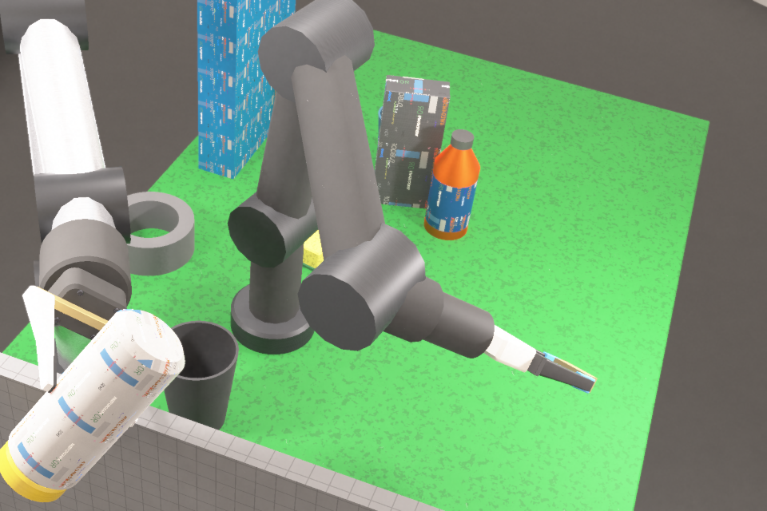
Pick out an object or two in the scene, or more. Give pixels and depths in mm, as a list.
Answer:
- bottle (452, 188): 1408 mm

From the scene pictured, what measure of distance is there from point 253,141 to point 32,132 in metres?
0.533

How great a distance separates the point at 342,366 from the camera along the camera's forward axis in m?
1.266

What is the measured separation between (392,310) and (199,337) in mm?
332

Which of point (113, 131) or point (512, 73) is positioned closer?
point (512, 73)

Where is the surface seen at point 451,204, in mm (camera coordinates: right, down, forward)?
(92, -70, 1425)

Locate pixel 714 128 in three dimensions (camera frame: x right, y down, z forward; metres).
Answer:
(1.022, -0.391, 3.225)

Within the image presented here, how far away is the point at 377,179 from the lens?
1.482 metres

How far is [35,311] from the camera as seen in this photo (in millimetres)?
786

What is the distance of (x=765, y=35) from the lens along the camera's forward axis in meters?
3.736

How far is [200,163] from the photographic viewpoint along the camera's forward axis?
1519 millimetres

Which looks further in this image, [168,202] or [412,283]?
[168,202]

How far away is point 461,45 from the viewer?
3.444 metres

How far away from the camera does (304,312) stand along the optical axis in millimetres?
918

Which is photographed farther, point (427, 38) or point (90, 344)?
point (427, 38)

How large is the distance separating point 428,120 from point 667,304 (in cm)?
40.9

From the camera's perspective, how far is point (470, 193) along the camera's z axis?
1423 millimetres

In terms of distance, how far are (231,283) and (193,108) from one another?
1.745 metres
